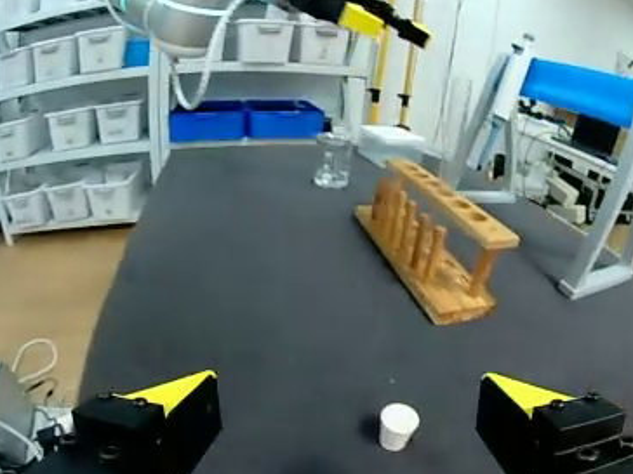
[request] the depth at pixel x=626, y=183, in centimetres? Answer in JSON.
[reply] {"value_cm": 28.7}
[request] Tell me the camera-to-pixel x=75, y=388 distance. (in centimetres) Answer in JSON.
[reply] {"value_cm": 101.4}
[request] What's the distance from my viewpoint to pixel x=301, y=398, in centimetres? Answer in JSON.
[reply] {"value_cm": 23.2}
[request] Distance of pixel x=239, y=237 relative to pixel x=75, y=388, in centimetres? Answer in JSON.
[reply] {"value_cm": 109.2}
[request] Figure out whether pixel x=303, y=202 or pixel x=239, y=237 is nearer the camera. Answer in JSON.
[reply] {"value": "pixel x=239, y=237"}
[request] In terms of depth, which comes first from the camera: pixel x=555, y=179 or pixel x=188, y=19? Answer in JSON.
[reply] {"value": "pixel x=188, y=19"}
